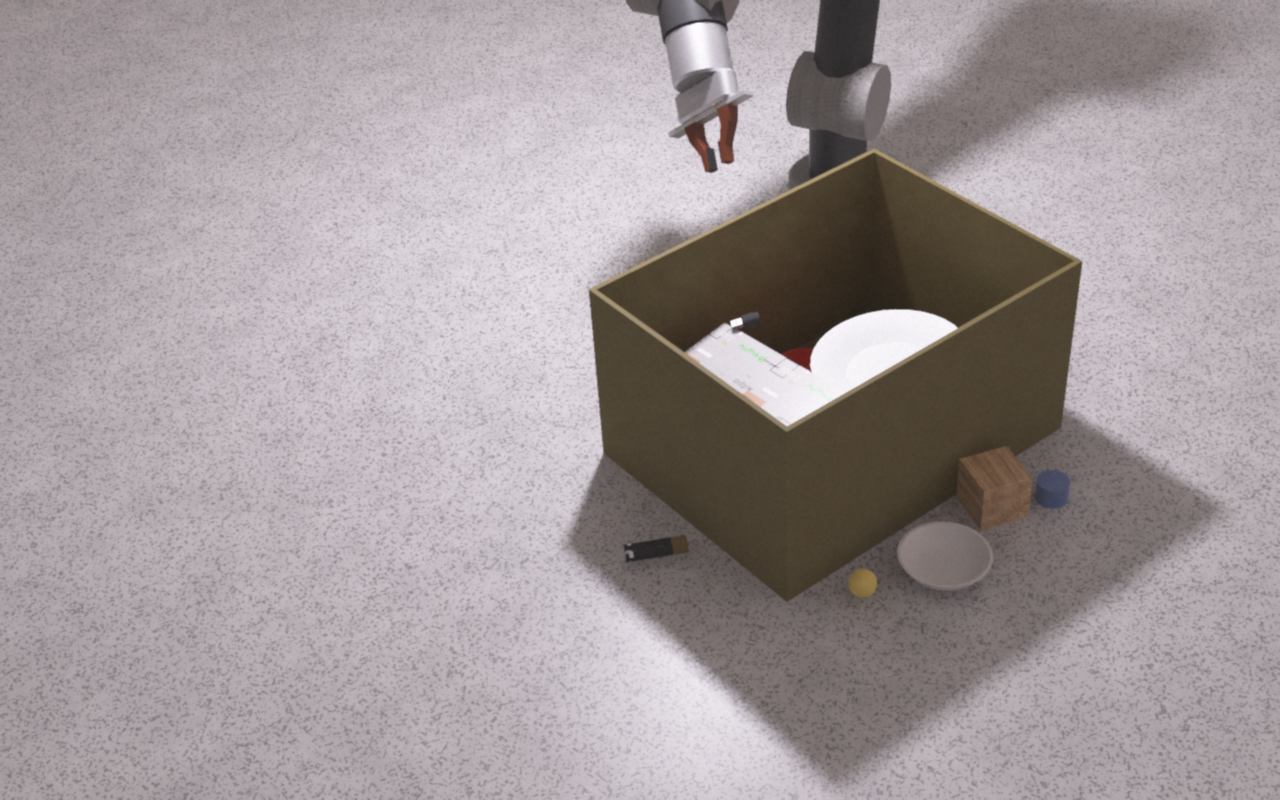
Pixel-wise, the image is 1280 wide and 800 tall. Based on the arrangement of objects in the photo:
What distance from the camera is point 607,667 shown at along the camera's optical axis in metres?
1.655

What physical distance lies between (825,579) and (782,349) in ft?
1.187

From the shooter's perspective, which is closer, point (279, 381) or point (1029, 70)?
point (279, 381)

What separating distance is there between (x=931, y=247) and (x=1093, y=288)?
274 mm

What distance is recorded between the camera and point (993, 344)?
172.0 centimetres

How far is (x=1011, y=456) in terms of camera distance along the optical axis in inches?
69.90

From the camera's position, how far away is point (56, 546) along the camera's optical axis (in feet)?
6.000

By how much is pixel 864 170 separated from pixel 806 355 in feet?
0.716

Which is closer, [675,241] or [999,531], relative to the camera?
[999,531]

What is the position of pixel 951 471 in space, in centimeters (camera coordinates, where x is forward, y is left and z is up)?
(178.7, -32.1, -7.4)

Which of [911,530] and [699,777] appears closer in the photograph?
[699,777]

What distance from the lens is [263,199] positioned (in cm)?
234.3

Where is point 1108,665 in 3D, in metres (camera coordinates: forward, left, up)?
(1.622, -0.438, -0.248)

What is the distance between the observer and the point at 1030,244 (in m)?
1.794

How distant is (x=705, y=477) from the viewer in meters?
1.732

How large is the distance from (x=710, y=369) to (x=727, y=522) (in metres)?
0.169

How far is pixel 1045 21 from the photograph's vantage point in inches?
102.97
